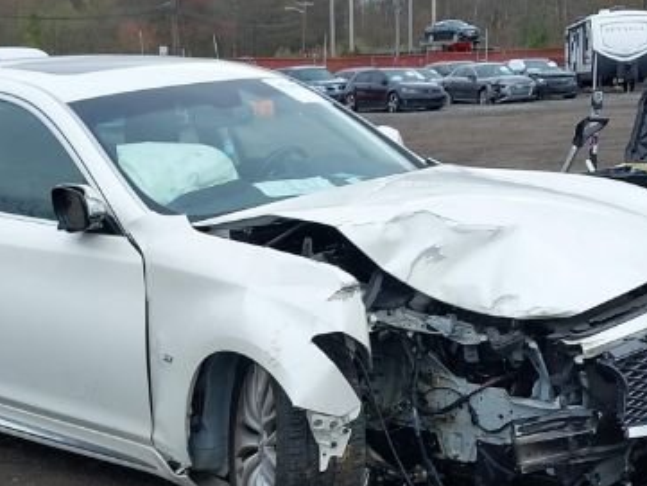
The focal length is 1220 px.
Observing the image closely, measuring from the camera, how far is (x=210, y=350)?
13.6 feet

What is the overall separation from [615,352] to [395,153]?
1.99 metres

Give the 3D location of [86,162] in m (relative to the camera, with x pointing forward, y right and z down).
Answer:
(4.74, -0.92, -0.31)

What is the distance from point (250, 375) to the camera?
4.19 meters

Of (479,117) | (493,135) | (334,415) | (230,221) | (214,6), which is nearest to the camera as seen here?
(214,6)

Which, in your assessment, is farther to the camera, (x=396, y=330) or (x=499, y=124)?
(x=499, y=124)

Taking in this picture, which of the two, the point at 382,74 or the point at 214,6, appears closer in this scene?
the point at 214,6

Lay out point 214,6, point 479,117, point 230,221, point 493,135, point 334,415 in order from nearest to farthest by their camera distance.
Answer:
point 214,6
point 334,415
point 230,221
point 493,135
point 479,117

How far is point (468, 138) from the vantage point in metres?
23.2

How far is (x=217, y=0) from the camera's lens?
285 centimetres

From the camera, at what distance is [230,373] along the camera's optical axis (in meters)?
4.27

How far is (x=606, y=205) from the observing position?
4.68 metres

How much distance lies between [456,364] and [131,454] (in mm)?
1293

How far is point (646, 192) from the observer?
5084 millimetres

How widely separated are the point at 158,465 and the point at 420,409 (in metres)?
1.01

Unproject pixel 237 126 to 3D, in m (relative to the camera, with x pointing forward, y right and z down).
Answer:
(5.26, -0.37, -0.50)

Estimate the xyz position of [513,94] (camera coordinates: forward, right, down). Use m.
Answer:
(38.74, 5.93, -4.62)

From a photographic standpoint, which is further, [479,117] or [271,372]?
[479,117]

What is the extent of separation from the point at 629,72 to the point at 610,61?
1.77 metres

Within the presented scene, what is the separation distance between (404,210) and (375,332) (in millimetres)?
443

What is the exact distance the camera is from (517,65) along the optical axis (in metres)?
39.9

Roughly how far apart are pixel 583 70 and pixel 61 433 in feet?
98.3

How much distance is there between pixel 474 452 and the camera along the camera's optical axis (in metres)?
4.04
